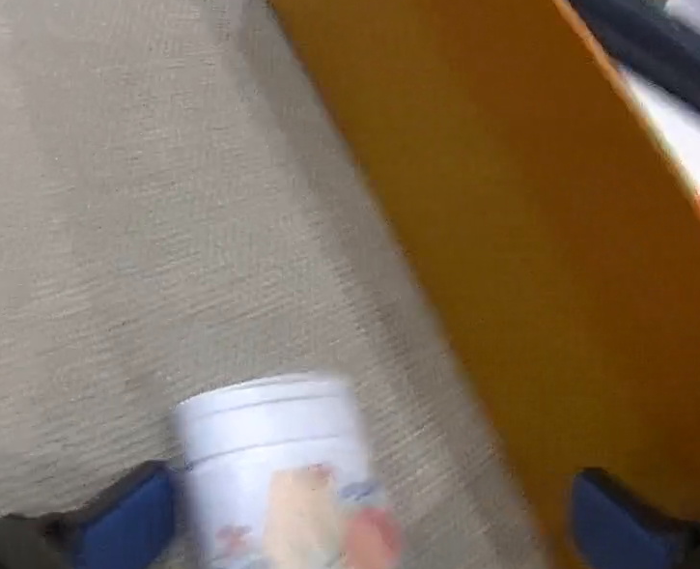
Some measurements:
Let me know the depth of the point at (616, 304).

128 millimetres or so.

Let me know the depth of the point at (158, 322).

166 millimetres or so.

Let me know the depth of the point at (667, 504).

131 millimetres or so.

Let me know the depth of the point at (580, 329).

141 millimetres or so.

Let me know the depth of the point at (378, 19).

176 millimetres or so.

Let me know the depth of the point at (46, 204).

169 millimetres or so.

